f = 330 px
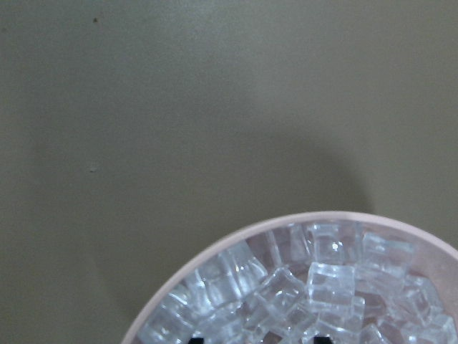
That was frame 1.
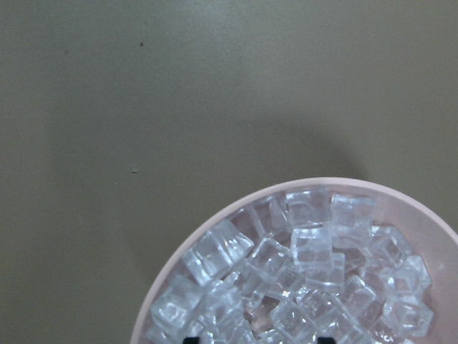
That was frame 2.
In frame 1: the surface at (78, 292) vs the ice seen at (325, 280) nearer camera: the ice seen at (325, 280)
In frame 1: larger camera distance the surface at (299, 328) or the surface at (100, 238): the surface at (100, 238)
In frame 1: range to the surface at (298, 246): 7.6 inches
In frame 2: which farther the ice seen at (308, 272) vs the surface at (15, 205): the surface at (15, 205)
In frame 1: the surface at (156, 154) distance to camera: 9.0 inches
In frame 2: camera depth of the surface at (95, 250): 9.9 inches
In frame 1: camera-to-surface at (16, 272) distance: 8.7 inches
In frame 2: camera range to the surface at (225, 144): 10.3 inches
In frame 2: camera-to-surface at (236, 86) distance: 10.3 inches
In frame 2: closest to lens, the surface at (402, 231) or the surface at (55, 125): the surface at (402, 231)
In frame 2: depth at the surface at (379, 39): 10.8 inches
